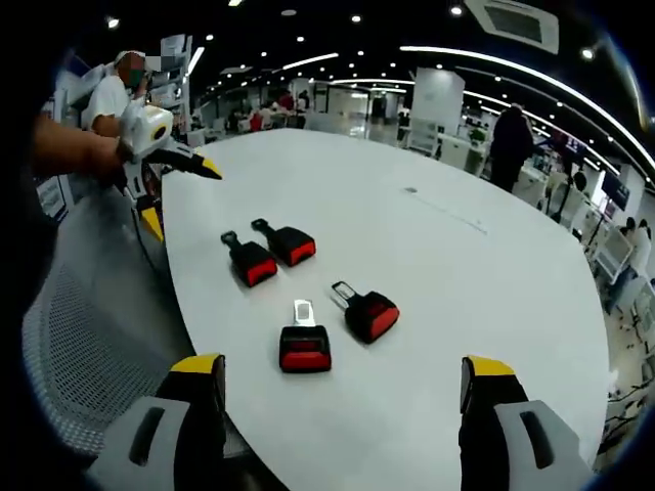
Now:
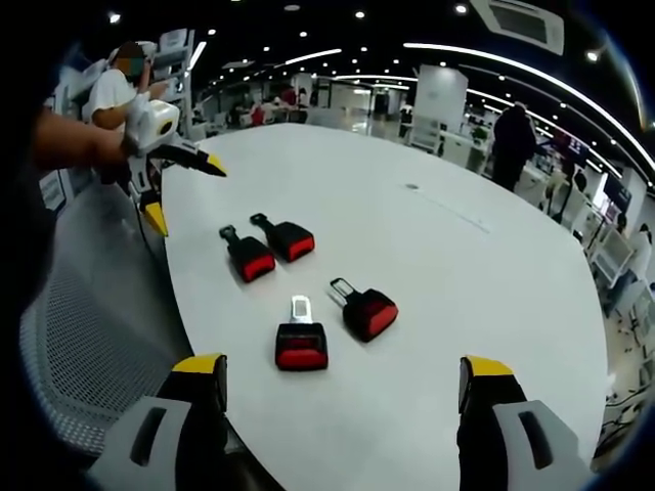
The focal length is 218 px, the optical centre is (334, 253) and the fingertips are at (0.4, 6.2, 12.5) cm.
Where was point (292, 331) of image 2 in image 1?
[295, 334]
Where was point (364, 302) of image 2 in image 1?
[366, 304]
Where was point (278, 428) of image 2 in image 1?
[282, 429]
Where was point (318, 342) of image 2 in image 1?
[321, 344]
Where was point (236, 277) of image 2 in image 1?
[239, 282]
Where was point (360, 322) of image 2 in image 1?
[362, 324]
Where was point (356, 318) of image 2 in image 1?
[358, 320]
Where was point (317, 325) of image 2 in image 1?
[320, 328]
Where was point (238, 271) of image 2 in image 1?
[241, 276]
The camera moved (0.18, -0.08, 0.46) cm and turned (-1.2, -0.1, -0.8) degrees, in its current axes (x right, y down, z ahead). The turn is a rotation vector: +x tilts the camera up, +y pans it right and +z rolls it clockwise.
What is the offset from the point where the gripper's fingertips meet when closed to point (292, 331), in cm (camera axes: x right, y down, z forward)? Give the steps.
Same point in image 1: (295, 334)
Lens distortion: small
Without the rotation = (295, 334) rotated by (1.2, 0.1, 0.8) degrees = (295, 328)
Disparity in x = 295 - 292 = 3 px, too small to triangulate
Depth by eye: about 20.4 cm
Right of the camera: about -4.1 cm
Down from the camera: about 7.7 cm
From the fingertips = (right, down, depth) - fingertips = (-4.1, 7.7, 20.4) - (0.4, 6.2, 12.5) = (-4.5, 1.5, 7.9) cm
Between the fingers? no
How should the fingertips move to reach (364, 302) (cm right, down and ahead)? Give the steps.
Same point in image 1: (366, 304)
Lens distortion: small
Without the rotation = (366, 304) rotated by (1.2, 0.1, 0.8) degrees = (366, 300)
Disparity in x = 366 - 364 = 2 px, too small to triangulate
Depth by eye: about 23.6 cm
Right of the camera: about 3.4 cm
Down from the camera: about 5.4 cm
From the fingertips = (right, down, depth) - fingertips = (3.4, 5.4, 23.6) - (0.4, 6.2, 12.5) = (3.0, -0.8, 11.1) cm
Between the fingers? no
